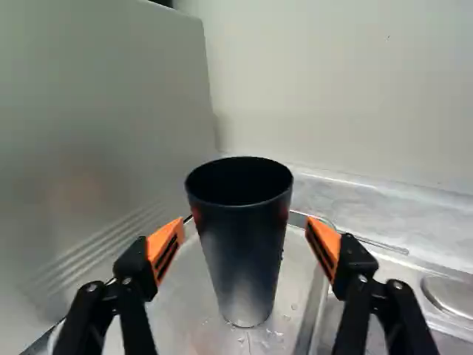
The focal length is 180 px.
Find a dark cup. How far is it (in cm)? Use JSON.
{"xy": [242, 243], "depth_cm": 12.3}
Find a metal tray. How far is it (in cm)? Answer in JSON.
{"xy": [185, 306], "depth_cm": 21.6}
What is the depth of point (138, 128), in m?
0.205
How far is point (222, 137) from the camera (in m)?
0.407
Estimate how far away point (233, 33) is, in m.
0.305
